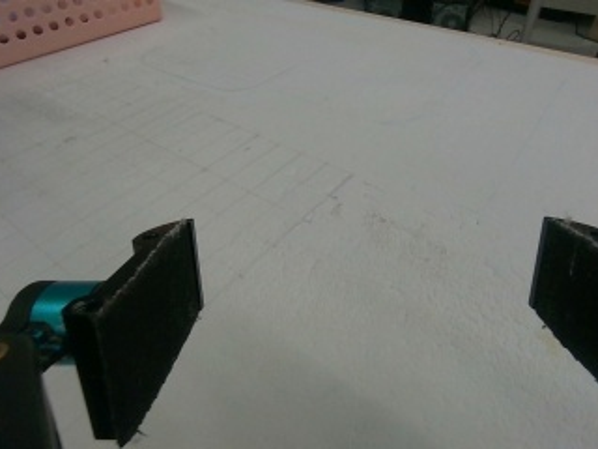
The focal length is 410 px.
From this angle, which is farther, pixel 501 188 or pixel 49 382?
pixel 501 188

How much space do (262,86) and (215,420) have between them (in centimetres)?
26.6

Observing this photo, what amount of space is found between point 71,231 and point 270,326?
4.95 inches

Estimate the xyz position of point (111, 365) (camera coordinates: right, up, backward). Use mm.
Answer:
(-29, -22, -65)

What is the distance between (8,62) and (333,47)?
0.305 meters

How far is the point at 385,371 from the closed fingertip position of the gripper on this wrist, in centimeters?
6.6

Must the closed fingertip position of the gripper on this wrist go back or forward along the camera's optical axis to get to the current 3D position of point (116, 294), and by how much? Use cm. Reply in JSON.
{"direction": "back", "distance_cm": 4.4}

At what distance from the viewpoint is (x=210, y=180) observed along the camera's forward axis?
247 millimetres

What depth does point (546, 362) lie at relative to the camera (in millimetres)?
150

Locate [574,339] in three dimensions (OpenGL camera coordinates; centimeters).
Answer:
(5.7, -2.4, -8.1)

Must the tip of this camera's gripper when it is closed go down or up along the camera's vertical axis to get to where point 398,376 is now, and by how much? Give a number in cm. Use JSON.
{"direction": "down", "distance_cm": 5.1}

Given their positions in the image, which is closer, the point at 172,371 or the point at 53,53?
the point at 172,371

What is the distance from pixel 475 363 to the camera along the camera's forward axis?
0.497 feet

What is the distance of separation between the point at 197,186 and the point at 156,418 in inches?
5.26

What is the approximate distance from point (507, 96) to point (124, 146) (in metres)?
0.285

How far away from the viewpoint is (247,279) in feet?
0.619

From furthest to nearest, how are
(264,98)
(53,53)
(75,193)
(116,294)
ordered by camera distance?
(53,53) > (264,98) > (75,193) > (116,294)

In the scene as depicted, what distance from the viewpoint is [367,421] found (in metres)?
0.139

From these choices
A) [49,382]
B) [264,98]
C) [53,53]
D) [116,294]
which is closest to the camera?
[116,294]

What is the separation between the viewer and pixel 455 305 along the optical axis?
17.1 centimetres

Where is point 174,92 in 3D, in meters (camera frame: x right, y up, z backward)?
(-0.101, 0.108, -0.338)

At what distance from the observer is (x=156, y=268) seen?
81 mm

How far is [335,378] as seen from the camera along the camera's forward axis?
0.498 feet

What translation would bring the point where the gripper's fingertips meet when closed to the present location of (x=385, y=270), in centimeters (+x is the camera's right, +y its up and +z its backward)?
(2.5, -1.5, -7.6)

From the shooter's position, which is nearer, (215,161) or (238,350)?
(238,350)

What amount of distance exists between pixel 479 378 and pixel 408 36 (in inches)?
14.39

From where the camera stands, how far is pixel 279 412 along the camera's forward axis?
0.144 meters
